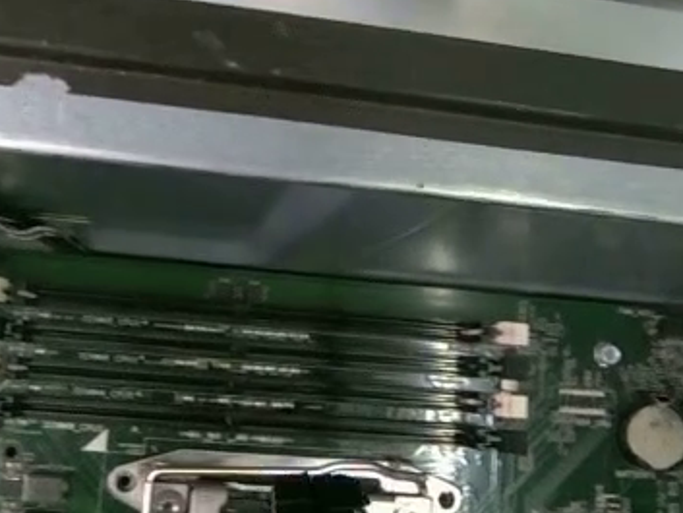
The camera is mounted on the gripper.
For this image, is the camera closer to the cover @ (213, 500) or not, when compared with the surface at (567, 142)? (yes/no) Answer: no
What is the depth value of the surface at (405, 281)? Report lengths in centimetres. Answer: approx. 23.6 centimetres
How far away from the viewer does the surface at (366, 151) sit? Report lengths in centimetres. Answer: approx. 8.4 centimetres
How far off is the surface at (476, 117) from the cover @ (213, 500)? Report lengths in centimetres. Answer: approx. 15.8 centimetres
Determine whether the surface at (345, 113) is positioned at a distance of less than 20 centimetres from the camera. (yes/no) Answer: yes
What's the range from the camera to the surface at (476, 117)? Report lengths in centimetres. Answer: approx. 8.8 centimetres
